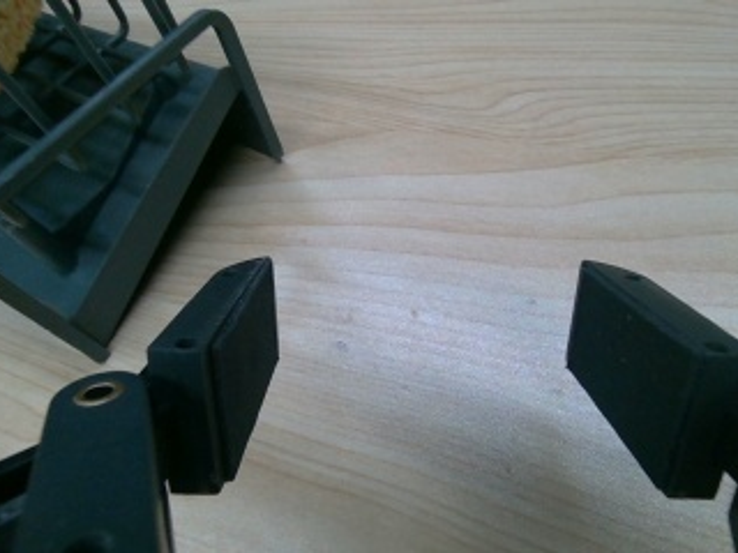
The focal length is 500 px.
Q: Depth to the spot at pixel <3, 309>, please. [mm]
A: ~172 mm
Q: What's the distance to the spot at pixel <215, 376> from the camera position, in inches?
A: ~2.8 in
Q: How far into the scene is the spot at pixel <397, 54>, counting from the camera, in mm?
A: ~209 mm
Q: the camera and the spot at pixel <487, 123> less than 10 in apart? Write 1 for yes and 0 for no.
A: 1
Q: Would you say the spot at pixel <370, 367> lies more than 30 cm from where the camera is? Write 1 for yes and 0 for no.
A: 0
